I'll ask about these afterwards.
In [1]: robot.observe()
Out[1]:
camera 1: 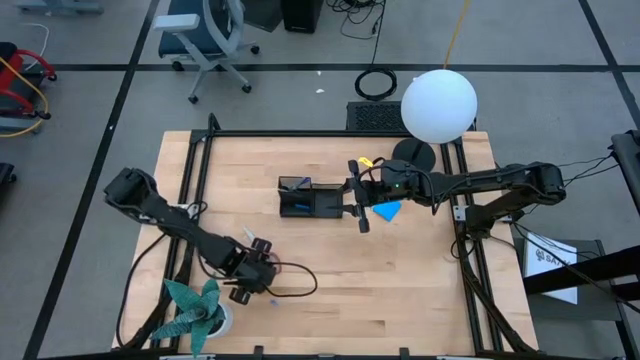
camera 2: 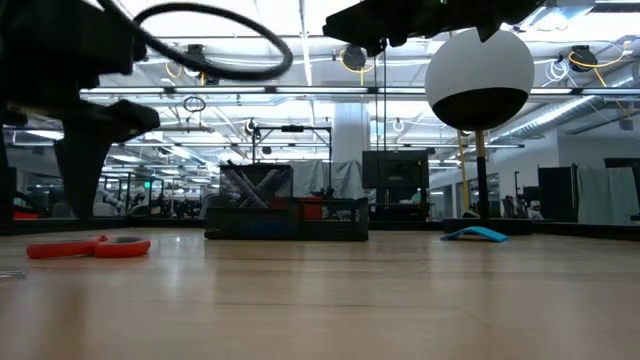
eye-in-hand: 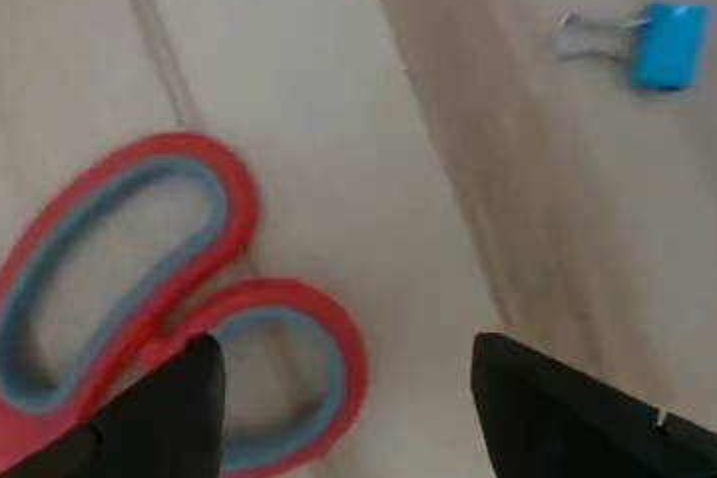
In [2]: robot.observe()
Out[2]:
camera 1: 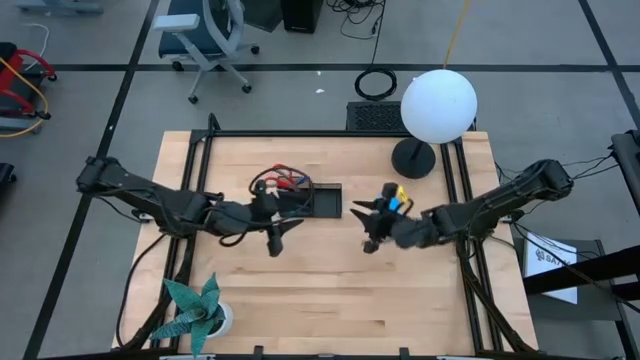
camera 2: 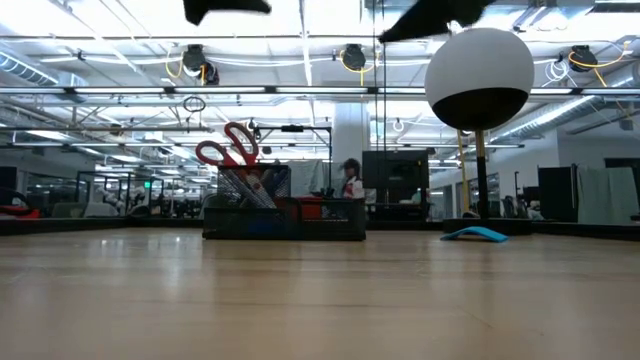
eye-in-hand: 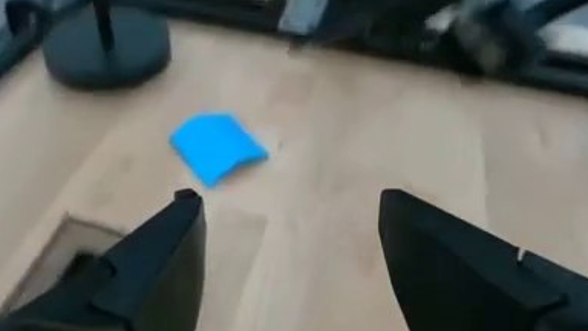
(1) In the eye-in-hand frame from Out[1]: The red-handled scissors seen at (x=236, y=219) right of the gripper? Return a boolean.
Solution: False
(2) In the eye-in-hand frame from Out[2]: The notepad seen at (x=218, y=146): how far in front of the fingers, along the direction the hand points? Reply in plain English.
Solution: Projected onto the approach axis, the distance from the fingertips to the notepad seen at (x=218, y=146) comes to 35.7 centimeters.
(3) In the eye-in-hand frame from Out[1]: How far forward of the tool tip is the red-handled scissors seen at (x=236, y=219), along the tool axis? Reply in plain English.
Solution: Moving straight along its axis, the tool tip reaches the level of the red-handled scissors seen at (x=236, y=219) after 2.5 centimeters.
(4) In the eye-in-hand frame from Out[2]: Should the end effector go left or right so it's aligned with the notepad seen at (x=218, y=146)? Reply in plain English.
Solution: The side of the gripper that the notepad seen at (x=218, y=146) is on is the left.
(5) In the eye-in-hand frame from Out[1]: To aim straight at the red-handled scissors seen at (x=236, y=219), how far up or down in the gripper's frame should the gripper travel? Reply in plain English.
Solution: In the tool frame, the up-or-down offset from the tool line to the red-handled scissors seen at (x=236, y=219) is 1.6 centimeters up.
